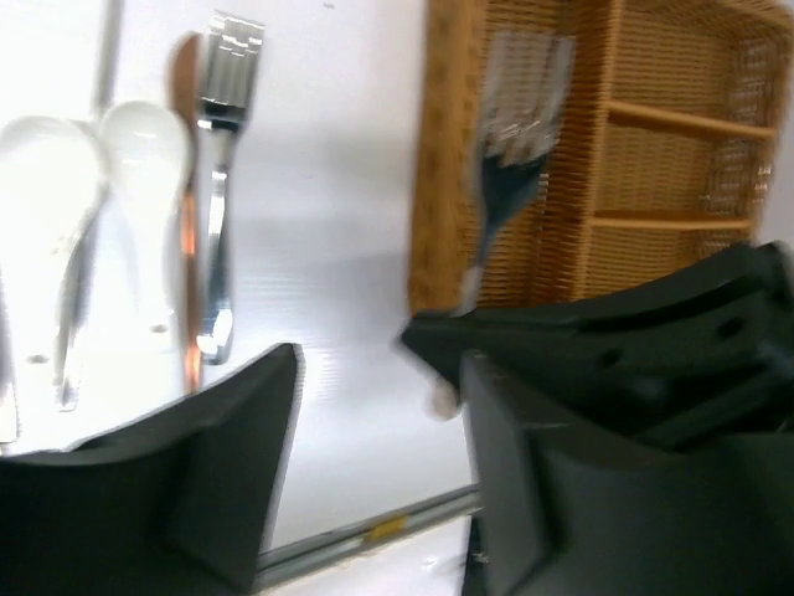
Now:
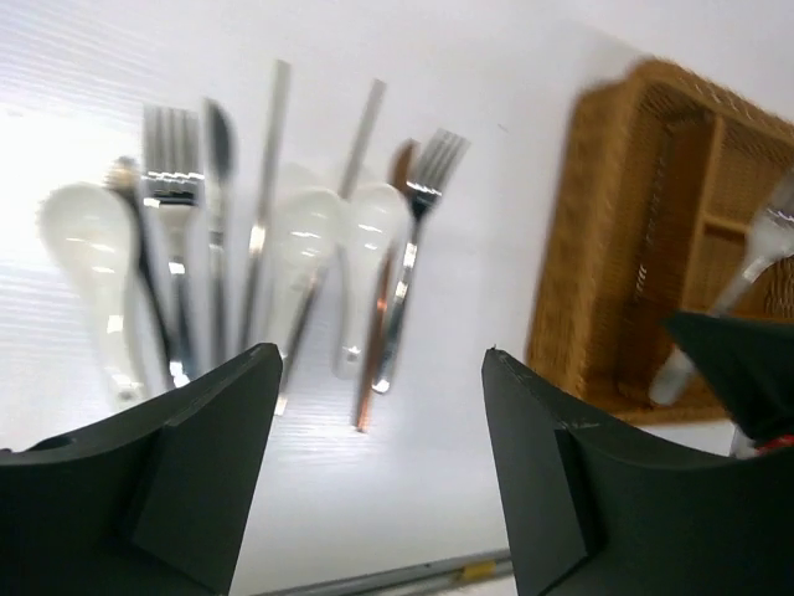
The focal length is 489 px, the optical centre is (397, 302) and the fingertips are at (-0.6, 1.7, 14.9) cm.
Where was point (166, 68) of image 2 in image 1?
out of view
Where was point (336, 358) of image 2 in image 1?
[138, 326]
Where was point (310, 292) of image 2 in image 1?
[78, 249]
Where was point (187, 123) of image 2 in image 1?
out of view
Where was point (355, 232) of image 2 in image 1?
[120, 169]
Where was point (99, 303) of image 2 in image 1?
out of view
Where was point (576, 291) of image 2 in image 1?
[447, 215]
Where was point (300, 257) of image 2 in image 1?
[43, 211]
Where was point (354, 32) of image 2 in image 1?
out of view
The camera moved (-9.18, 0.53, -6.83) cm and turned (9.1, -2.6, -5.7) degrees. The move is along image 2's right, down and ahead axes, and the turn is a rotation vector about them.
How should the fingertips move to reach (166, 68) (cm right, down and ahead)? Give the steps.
In image 1: out of view, so can't triangulate
Depth: about 26.5 cm
Right of the camera = (x - centre x) * depth / focal length = (166 - 397) * 26.5 / 489 = -12.5 cm
Down from the camera = (y - centre y) * depth / focal length = (68 - 302) * 26.5 / 489 = -12.7 cm
Offset = (right, down, depth) - fingertips = (-12.5, -12.7, 26.5) - (-0.6, 1.7, 14.9) = (-11.9, -14.4, 11.6) cm
Between the fingers? no
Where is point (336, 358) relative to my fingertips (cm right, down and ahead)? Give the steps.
In image 1: (138, 326)
Lens distortion: small
Without the rotation = (138, 326) rotated by (-9.1, 2.6, 5.7) degrees = (157, 379)
Shift in x = 157 - 336 = -179 px
Pixels from centre = 157 - 397 = -240 px
Depth = (focal length * move right - pixels from centre * move ahead) / shift = (489 * (-9.18) - (-240) * (-6.83)) / (-179) = (-4489.02 - 1639.2) / (-179) = -6128.22 / (-179) = 34.2 cm
Right of the camera = (x - centre x) * depth / focal length = (336 - 397) * 34.2 / 489 = -4.3 cm
Down from the camera = (y - centre y) * depth / focal length = (358 - 302) * 34.2 / 489 = 3.9 cm
Offset = (right, down, depth) - fingertips = (-4.3, 3.9, 34.2) - (-0.6, 1.7, 14.9) = (-3.7, 2.2, 19.3) cm
Between the fingers? no
